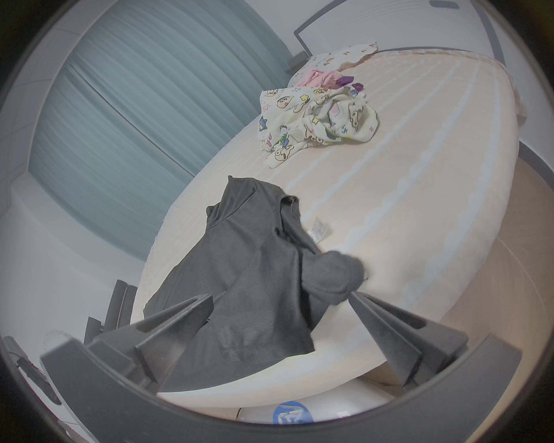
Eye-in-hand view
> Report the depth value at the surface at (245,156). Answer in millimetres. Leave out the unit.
550
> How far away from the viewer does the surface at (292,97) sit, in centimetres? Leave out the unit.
33.1
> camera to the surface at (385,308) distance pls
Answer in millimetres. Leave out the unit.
61
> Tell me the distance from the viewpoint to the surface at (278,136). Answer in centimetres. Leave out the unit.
34.3
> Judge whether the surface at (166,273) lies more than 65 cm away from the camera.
no
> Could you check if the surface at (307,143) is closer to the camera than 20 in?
yes
